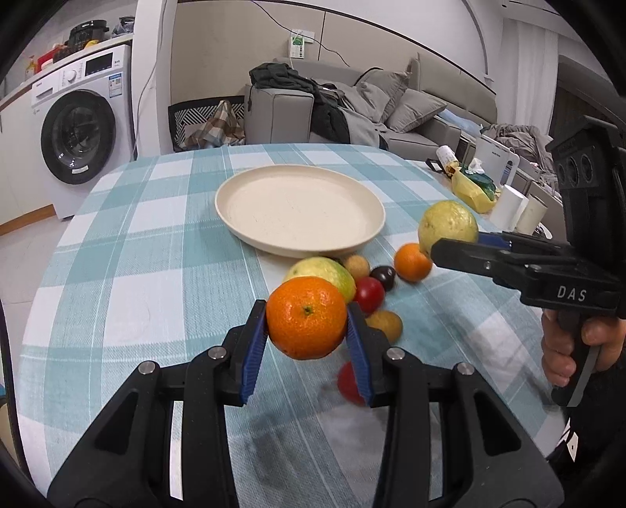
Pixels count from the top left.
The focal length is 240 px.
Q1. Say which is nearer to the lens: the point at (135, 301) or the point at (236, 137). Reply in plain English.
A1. Comparing the point at (135, 301) and the point at (236, 137), the smaller distance from the camera belongs to the point at (135, 301).

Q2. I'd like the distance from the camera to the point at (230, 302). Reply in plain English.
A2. The z-distance from the camera to the point at (230, 302) is 8.5 inches.

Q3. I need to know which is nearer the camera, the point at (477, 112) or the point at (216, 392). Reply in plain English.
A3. In the depth comparison of the point at (477, 112) and the point at (216, 392), the closer one is the point at (216, 392).

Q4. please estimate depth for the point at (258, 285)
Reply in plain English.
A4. In this image, the depth of the point at (258, 285) is roughly 9.3 inches.

